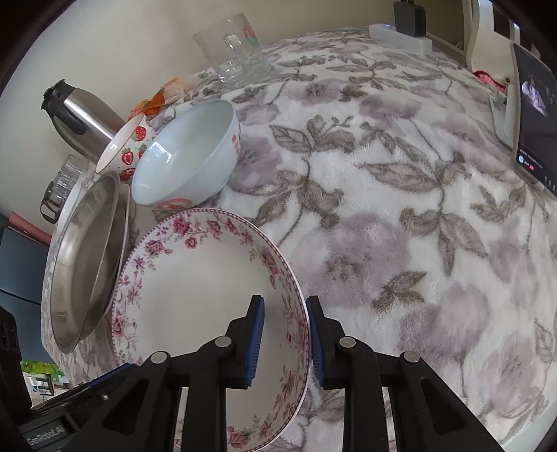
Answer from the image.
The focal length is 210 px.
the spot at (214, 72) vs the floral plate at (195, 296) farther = spot at (214, 72)
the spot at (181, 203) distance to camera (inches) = 6
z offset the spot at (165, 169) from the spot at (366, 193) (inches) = 2
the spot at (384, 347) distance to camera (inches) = 4
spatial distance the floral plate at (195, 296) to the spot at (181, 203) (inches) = 3
